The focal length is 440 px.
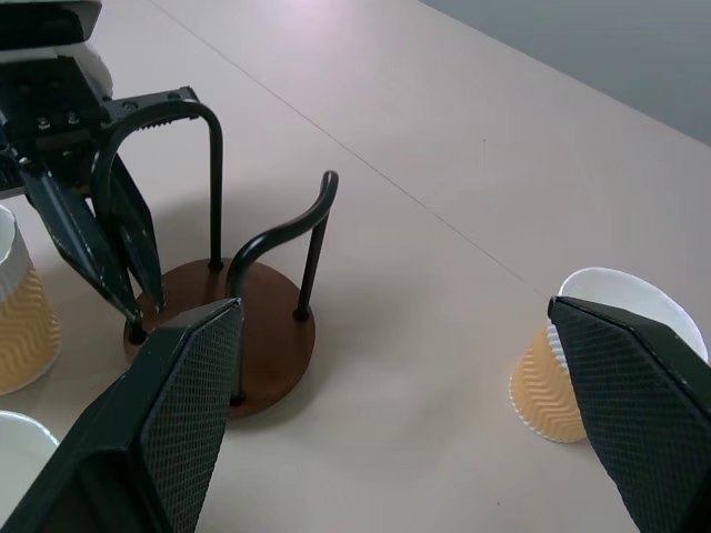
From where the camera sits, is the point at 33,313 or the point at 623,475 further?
the point at 33,313

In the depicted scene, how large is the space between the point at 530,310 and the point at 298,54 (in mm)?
415

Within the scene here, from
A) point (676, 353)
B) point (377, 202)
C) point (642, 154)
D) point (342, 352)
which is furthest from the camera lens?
point (642, 154)

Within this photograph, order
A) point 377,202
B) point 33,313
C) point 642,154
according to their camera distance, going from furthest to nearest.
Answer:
1. point 642,154
2. point 377,202
3. point 33,313

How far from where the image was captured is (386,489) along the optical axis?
0.233m

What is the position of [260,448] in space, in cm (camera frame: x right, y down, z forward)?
(-4.8, 9.8, 23.5)

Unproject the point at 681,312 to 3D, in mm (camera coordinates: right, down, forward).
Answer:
(174, 24, 227)

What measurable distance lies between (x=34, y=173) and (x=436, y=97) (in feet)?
1.489

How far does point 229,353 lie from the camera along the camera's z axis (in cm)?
9.3

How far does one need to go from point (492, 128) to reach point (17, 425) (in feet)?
1.611

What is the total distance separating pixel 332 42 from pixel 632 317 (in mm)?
591

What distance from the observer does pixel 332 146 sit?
0.423 m

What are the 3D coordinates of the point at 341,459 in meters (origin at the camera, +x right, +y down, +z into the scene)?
(-0.005, 0.105, 0.239)

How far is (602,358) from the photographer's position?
0.267 ft

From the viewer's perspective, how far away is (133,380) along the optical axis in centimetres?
6.5

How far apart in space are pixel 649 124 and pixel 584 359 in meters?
0.632

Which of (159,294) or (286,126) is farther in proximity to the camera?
(286,126)

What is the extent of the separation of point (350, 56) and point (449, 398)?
18.07 inches

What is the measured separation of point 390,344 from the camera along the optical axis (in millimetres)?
290

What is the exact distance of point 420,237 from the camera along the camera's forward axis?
0.361m

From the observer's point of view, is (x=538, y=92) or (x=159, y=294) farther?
(x=538, y=92)

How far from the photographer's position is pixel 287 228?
0.637 feet

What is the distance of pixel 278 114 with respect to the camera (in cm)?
44.6
